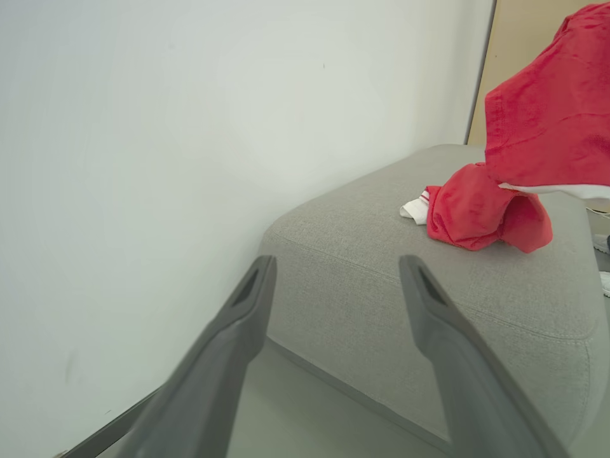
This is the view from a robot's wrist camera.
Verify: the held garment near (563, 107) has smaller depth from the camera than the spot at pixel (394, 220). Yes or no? yes
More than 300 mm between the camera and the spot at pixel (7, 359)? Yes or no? yes
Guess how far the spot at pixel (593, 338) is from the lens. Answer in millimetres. 319 mm
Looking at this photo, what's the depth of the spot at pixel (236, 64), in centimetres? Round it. 53 cm
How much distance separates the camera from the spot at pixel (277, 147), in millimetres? 660 mm
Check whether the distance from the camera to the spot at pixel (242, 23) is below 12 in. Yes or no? no
